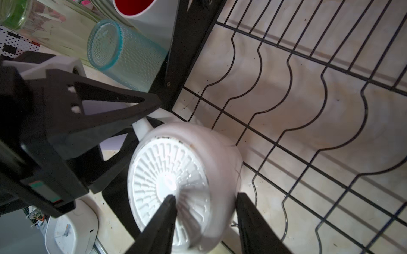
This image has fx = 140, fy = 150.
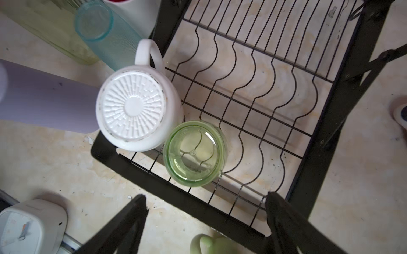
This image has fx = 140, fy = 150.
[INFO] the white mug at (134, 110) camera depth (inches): 6.1
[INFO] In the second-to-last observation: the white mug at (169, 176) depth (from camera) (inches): 3.8
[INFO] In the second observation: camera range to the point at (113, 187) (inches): 10.3
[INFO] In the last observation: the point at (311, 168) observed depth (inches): 7.9
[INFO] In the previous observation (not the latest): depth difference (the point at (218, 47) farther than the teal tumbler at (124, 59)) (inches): 1.0
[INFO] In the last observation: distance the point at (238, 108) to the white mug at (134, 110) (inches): 6.1
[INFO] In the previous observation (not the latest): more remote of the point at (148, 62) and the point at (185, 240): point at (148, 62)
